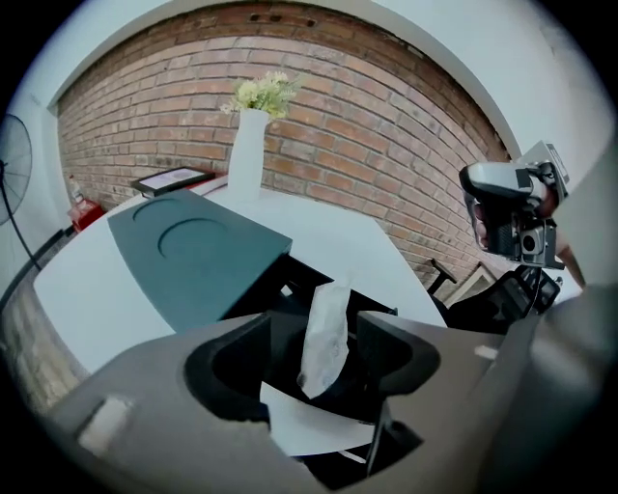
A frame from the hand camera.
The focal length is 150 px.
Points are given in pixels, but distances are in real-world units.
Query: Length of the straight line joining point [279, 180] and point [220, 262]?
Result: 459mm
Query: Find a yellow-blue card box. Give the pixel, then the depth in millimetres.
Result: can't see any yellow-blue card box
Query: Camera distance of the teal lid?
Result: 124mm
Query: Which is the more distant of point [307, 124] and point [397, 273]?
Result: point [307, 124]
